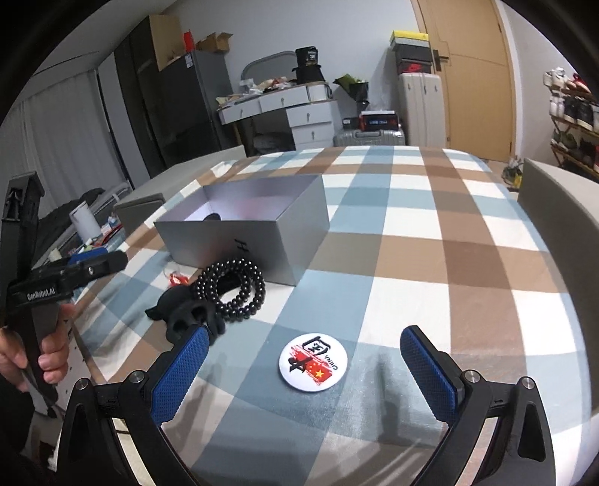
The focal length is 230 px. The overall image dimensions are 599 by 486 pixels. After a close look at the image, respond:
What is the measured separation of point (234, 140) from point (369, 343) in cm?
226.4

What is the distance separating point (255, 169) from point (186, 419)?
0.554 m

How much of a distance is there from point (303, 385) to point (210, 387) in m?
0.068

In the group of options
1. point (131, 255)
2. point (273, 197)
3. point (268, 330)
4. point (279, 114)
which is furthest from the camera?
point (279, 114)

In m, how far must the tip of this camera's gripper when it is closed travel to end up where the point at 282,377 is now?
0.043

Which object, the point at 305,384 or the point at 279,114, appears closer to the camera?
the point at 305,384

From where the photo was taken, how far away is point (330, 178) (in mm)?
389

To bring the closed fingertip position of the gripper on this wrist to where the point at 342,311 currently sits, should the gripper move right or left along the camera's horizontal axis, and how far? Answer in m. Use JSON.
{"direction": "right", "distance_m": 0.026}

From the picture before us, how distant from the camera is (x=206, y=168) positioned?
1.832ft

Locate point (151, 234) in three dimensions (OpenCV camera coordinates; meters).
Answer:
(-0.303, -0.049, 0.377)

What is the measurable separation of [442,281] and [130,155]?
11.159 ft

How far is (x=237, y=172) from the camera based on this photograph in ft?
1.849

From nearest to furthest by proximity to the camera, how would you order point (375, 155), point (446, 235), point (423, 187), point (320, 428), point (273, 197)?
1. point (320, 428)
2. point (446, 235)
3. point (273, 197)
4. point (423, 187)
5. point (375, 155)

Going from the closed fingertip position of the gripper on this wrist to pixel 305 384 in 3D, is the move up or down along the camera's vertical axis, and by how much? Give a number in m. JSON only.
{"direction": "down", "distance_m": 0.037}

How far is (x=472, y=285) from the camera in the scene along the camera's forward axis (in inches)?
6.06

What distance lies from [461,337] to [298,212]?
0.157 metres

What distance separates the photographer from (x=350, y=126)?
1.371 meters

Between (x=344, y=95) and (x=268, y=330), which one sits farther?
(x=344, y=95)

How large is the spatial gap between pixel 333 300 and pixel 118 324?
24.5cm

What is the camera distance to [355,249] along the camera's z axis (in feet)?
0.723

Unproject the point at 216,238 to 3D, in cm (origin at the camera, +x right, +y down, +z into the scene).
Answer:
(-8.2, -1.9, 19.8)

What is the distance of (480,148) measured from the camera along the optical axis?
1.525 m

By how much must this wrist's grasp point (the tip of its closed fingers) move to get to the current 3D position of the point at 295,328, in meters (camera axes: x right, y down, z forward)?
(-0.009, 0.014, 0.035)

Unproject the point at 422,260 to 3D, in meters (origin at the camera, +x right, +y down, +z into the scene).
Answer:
(0.105, 0.000, 0.190)

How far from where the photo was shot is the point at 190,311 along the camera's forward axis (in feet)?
0.510

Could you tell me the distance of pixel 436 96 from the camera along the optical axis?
1067 millimetres

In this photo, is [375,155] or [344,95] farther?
[344,95]
